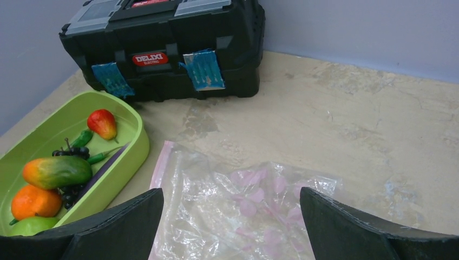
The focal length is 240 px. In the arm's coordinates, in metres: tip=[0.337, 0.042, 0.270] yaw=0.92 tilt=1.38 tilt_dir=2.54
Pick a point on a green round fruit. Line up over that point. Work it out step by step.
Green round fruit: at (31, 226)
Going straight down, the gripper lands at: (272, 257)
Gap right in the image ≈ -0.396 m
Gap up in the image ≈ 0.054 m
Image right, in the arm's axes = (cos(yaw), sin(yaw)) = (cos(0.92), sin(0.92)) = (0.606, 0.796)
Image up, in the arm's axes = (-sin(yaw), cos(yaw)) = (-0.796, 0.606)
Move = gap right × image right + gap up × image up = -0.396 × (0.606, 0.796) + 0.054 × (-0.796, 0.606) = (-0.283, -0.282) m
New position = tip + move = (0.337, 0.042) + (-0.283, -0.282) = (0.054, -0.240) m
Distance to move = √((-0.283)² + (-0.282)²) = 0.400 m
Lined up before the move (within 0.02 m)? 0.400 ≥ 0.02, so no
